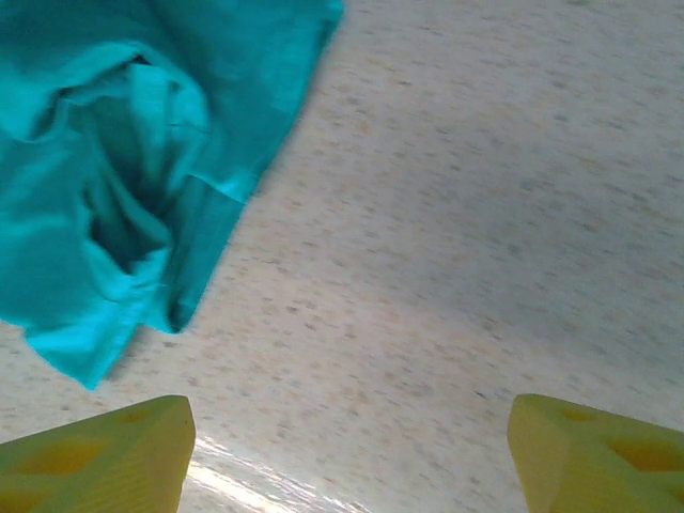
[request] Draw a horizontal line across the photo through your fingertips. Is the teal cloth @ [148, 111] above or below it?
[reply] above
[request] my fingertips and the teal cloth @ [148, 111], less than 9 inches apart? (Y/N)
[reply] Y
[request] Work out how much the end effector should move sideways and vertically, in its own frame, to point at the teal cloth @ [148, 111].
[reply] 3.9 inches to the left, 1.9 inches up
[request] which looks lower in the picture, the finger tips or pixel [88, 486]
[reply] pixel [88, 486]
